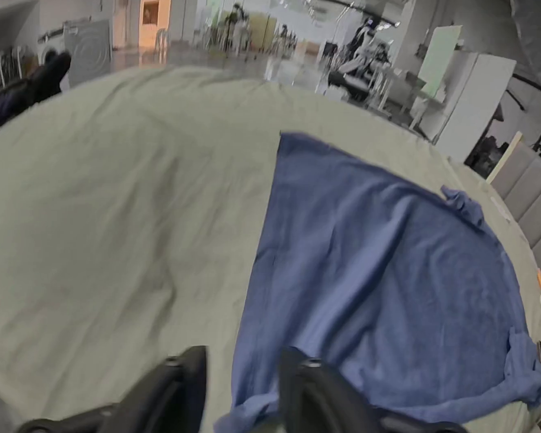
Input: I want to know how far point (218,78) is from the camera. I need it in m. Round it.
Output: about 0.76 m
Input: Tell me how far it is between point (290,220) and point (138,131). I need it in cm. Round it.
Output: about 32 cm
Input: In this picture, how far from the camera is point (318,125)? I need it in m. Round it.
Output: about 0.56 m
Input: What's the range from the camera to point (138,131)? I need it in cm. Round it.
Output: about 37 cm
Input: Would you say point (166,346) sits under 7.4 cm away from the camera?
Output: no
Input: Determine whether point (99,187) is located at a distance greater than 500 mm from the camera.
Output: no
